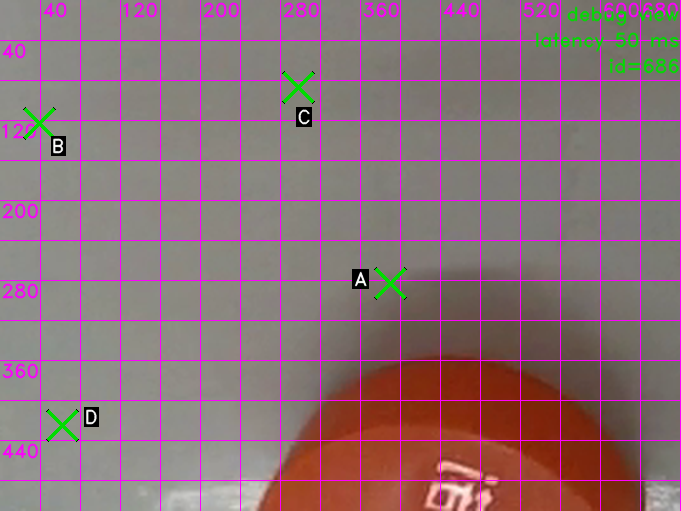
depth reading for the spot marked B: 14.2 centimeters.
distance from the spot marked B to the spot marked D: 4.7 centimeters.
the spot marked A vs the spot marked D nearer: The spot marked A.
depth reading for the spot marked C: 12.9 centimeters.
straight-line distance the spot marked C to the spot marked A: 2.8 centimeters.
